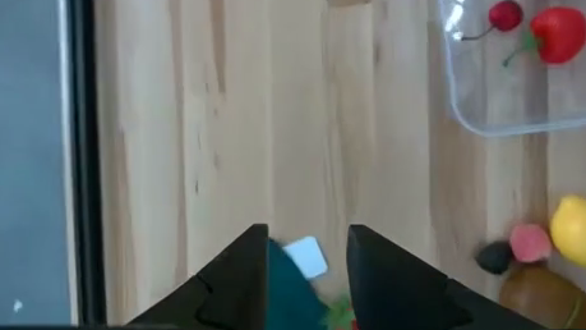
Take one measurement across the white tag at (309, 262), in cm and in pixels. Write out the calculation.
True span ≈ 3.6 cm
Edge pixels: (298, 240), (316, 276)
Span in pixels = √((316 - 298)² + (276 - 240)²) = 40 px
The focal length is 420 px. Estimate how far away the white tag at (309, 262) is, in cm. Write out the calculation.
Depth = focal length × true span / span in pixels = 420 × 3.6 / 40 = 37.8 cm
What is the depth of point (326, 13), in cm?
35.8
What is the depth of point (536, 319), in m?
0.291
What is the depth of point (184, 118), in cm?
39.8
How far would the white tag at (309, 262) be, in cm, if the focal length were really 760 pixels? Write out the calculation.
Depth = focal length × true span / span in pixels = 760 × 3.6 / 40 = 68.4 cm
